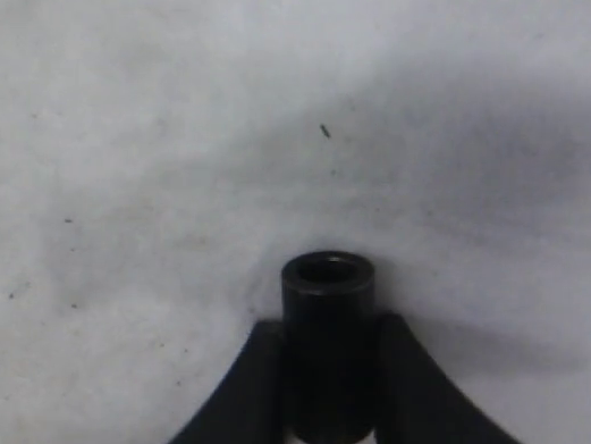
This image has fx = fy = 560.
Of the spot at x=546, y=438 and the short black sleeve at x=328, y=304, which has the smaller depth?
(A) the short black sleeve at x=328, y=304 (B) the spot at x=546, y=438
A
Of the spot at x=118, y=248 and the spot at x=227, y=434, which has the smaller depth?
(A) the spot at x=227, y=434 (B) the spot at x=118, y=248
A
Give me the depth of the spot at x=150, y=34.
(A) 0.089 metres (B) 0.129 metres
A
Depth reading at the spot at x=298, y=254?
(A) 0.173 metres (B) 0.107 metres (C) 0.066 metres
B
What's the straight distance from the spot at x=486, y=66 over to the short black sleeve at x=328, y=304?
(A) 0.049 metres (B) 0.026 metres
A
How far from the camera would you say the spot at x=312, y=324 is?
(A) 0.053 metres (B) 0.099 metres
B
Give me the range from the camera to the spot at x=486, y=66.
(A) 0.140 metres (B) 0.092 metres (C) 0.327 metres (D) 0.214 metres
B
